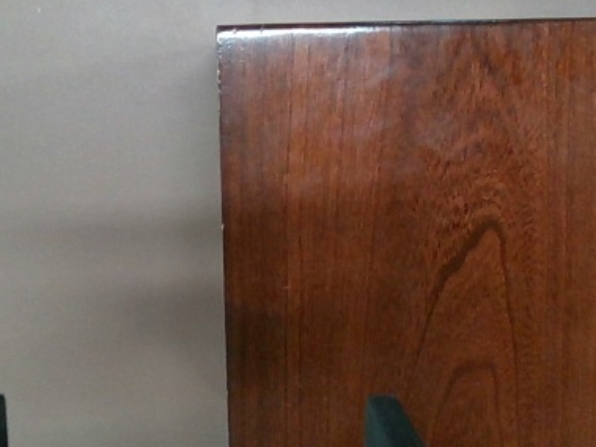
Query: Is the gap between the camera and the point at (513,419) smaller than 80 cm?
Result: Yep
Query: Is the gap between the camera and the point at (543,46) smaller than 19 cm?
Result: Nope
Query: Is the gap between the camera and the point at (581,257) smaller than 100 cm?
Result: Yep
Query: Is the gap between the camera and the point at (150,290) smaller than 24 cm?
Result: Nope
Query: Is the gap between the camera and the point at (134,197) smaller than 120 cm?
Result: Yep
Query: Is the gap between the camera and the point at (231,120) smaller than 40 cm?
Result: Yep
